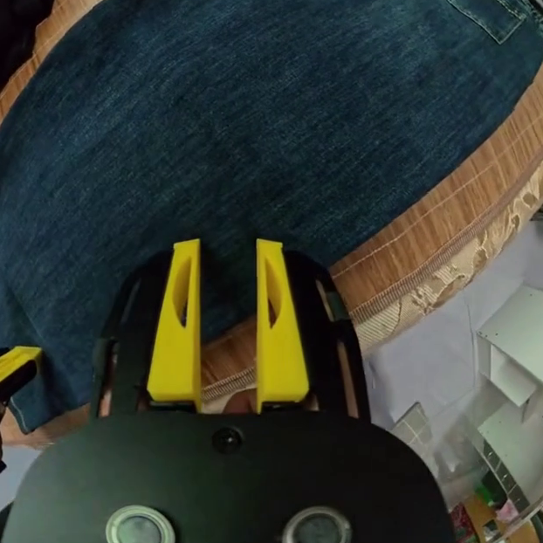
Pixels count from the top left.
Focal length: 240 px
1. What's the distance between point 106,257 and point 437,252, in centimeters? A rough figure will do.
They're about 26 centimeters apart.
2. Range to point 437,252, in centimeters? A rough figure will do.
That's 17 centimeters.
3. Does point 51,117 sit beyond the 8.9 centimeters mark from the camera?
yes
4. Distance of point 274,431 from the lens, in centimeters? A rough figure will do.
5 centimeters.
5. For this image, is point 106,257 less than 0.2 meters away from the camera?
yes
